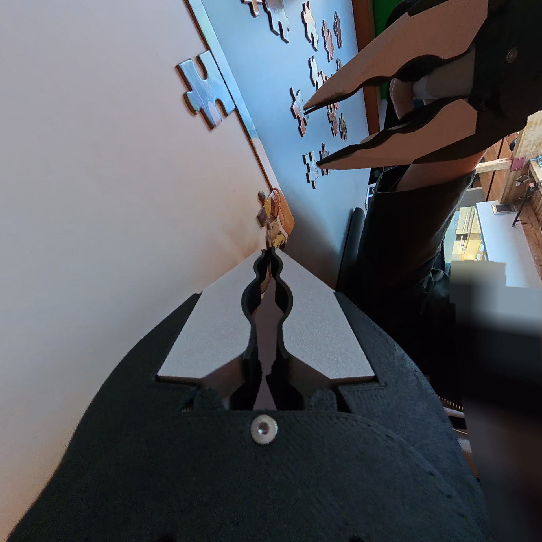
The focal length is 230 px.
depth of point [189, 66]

0.121 metres

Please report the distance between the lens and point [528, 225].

4.802 metres

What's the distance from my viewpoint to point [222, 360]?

0.069 metres

